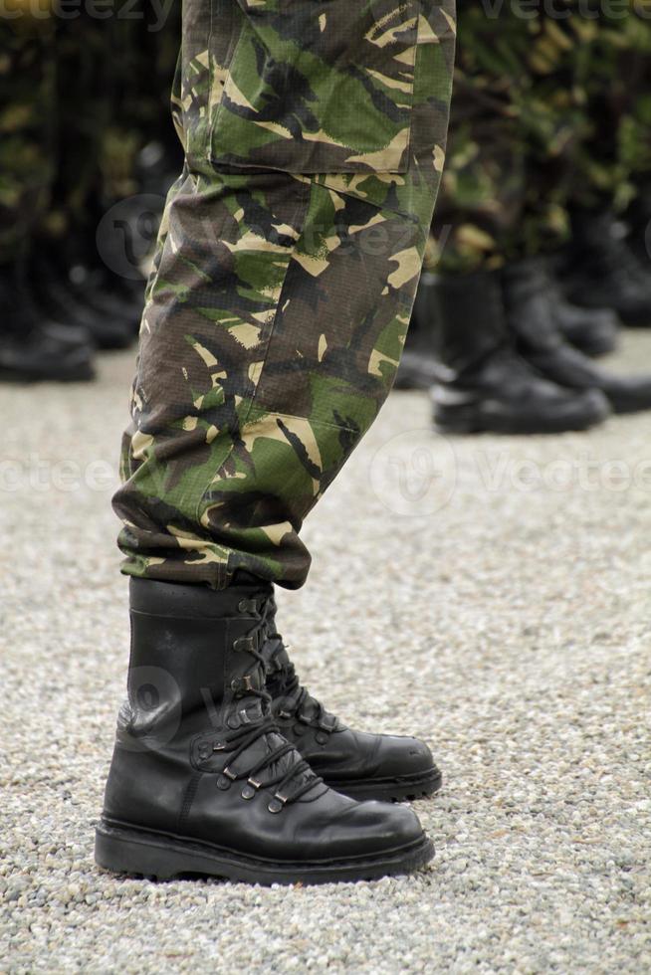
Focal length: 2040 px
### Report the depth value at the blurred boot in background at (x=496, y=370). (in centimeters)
365.0 centimeters

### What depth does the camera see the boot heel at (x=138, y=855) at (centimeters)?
178.0 centimeters

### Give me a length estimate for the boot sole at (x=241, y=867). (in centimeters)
29.1 centimeters

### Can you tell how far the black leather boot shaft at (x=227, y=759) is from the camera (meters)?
1.768 meters

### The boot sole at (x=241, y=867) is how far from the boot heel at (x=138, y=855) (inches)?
3.7 inches

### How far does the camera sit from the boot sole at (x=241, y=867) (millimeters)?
1760 millimeters

